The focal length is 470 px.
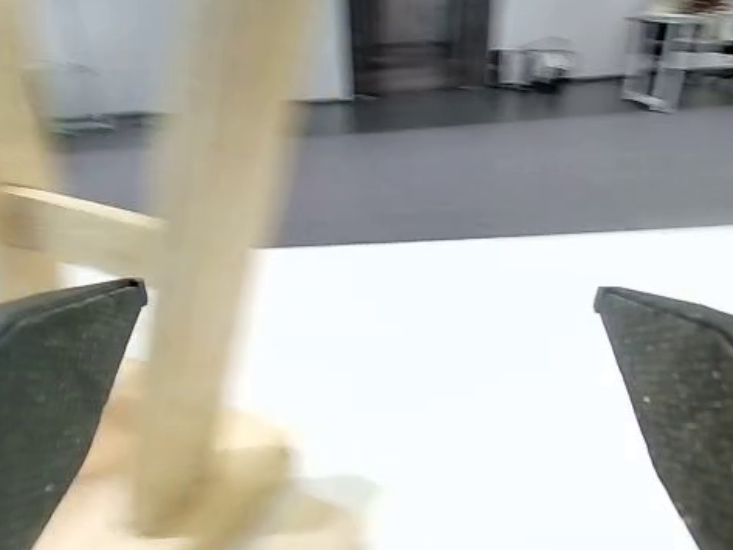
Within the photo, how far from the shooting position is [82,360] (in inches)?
3.13

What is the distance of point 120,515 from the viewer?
0.687 feet

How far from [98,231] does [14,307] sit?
0.15 meters

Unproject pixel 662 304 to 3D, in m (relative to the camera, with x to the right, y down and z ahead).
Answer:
(0.049, 0.005, 0.077)

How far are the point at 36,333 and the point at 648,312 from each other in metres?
0.10

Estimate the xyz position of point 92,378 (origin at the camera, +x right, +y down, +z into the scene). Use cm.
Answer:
(-4.7, 1.8, 8.3)

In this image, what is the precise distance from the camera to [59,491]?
0.07m

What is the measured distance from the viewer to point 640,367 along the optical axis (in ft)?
0.27

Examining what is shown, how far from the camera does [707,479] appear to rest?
0.215ft

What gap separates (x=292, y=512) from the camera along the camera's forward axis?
0.708ft

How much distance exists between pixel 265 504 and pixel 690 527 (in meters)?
0.19

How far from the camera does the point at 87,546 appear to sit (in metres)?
0.20

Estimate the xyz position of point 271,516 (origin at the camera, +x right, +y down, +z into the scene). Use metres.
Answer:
(-0.042, 0.108, 0.215)

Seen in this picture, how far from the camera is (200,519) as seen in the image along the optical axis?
8.47 inches

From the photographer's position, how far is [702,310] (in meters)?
0.07

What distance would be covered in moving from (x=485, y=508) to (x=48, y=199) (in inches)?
9.57

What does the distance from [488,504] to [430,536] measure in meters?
0.03
